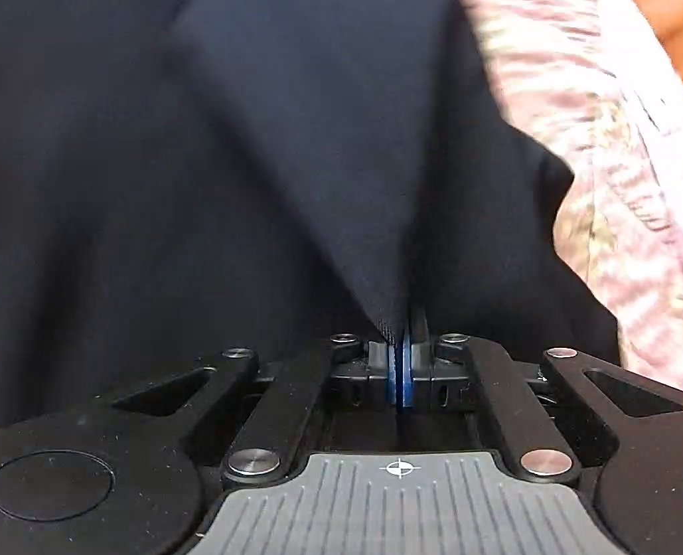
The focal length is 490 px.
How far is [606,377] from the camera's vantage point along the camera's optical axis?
8.1 cm

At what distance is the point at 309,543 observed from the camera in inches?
1.92

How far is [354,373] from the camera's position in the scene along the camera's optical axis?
9.8 centimetres

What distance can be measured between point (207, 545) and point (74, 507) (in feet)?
0.061

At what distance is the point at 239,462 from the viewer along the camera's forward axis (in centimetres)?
6.2

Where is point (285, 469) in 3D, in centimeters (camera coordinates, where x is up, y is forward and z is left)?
(-2.5, 6.1, 0.8)

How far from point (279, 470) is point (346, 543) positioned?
1.5 cm

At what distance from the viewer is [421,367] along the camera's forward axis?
102mm

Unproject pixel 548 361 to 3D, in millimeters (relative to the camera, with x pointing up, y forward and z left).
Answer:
(-17, 88, -39)

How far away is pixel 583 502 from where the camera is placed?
5.1cm

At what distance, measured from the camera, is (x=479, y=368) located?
8.6cm

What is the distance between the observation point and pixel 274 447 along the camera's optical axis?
0.065 meters

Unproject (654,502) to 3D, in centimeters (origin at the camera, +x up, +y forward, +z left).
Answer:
(-2.9, 4.7, -3.6)

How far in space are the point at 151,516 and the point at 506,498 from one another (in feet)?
0.137

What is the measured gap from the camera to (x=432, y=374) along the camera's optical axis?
98 millimetres
